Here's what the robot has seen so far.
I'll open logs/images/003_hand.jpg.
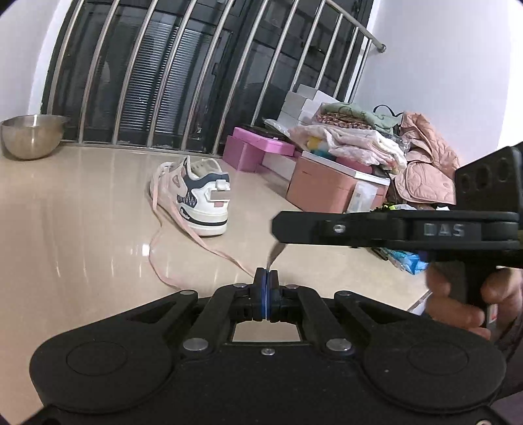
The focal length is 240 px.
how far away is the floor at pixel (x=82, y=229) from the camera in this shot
0.274 m
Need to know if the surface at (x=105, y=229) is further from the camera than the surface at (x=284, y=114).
no
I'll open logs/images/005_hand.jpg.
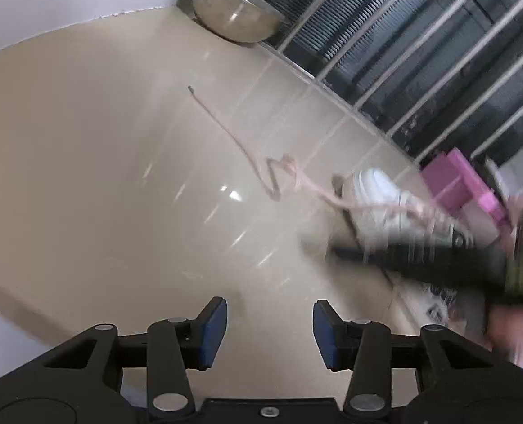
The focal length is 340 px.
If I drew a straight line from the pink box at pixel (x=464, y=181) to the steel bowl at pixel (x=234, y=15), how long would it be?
0.690 m
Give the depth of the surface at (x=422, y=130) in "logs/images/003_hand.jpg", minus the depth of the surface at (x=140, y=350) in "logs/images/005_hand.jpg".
0.737 m
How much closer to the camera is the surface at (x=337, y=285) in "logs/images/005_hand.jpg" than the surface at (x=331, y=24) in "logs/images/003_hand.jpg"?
0.559 m
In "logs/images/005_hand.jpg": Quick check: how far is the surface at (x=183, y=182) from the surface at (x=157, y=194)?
0.032 m
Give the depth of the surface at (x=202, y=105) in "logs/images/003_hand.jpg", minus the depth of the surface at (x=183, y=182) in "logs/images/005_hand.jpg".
0.564 m
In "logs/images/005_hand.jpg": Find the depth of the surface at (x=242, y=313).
0.217 m
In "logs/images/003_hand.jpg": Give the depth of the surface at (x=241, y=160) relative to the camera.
0.811 m
